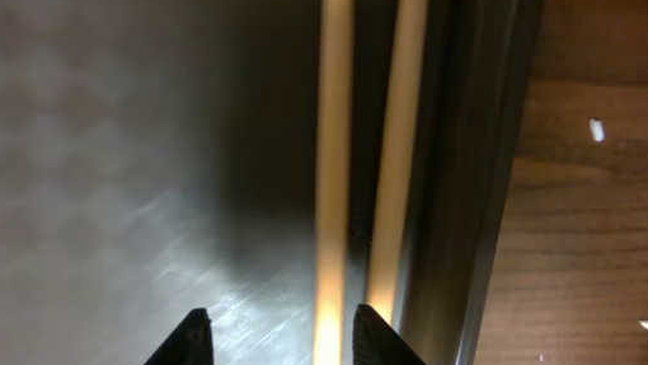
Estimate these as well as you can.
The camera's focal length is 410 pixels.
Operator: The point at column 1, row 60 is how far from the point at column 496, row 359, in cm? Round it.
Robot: approx 16 centimeters
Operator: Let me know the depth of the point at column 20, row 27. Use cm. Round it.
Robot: About 10 centimeters.
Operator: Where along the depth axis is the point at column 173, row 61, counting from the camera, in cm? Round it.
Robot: The camera is 10 centimeters from the point at column 173, row 61.
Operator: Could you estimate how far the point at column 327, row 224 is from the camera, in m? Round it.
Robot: Its depth is about 0.11 meters.
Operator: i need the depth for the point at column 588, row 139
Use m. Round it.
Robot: I'd estimate 0.11 meters.
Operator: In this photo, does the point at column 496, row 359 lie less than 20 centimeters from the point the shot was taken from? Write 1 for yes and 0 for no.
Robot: 1
